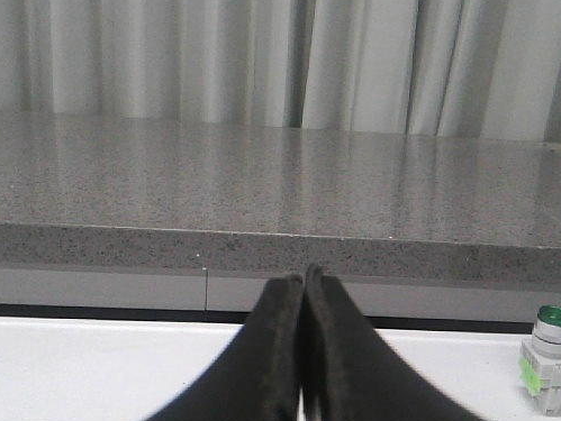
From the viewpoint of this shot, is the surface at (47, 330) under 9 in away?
No.

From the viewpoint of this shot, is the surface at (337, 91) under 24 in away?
No.

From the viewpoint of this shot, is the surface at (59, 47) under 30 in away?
No.

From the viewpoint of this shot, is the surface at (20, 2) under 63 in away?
Yes.

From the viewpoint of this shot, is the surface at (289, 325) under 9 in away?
Yes.

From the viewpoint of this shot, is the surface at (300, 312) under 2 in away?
No.

